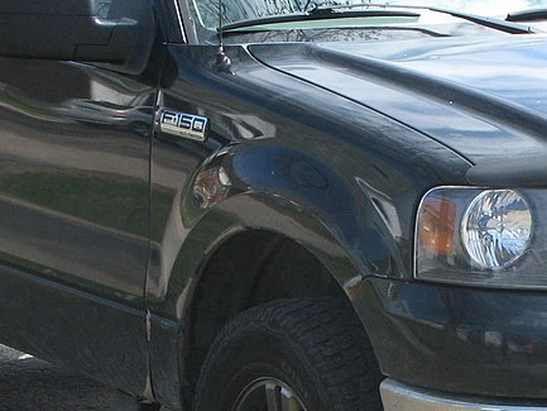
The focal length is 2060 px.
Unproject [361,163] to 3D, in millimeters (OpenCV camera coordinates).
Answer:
(189, -89, 4411)

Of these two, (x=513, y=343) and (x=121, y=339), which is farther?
(x=121, y=339)

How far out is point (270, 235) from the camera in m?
4.74

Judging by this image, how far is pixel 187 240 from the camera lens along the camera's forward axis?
16.2ft

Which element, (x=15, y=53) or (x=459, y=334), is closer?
(x=459, y=334)

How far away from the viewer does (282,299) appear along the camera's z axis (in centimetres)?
490

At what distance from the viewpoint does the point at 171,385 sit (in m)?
5.11

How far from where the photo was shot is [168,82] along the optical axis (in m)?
5.09

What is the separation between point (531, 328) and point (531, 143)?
1.37 ft

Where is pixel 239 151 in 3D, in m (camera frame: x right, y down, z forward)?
(-0.08, -0.13, 4.78)

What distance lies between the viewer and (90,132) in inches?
210

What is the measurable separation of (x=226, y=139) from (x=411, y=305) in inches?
31.9

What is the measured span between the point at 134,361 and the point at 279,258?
1.82 feet

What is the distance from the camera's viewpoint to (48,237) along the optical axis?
553 cm

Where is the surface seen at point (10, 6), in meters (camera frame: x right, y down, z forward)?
(-0.64, -0.48, 5.05)

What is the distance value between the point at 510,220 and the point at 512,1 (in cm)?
133

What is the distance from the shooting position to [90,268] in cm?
537

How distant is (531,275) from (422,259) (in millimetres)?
229

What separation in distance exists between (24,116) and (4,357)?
2.91 meters

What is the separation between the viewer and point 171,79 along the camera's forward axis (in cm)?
509

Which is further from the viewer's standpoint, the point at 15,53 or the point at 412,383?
the point at 15,53
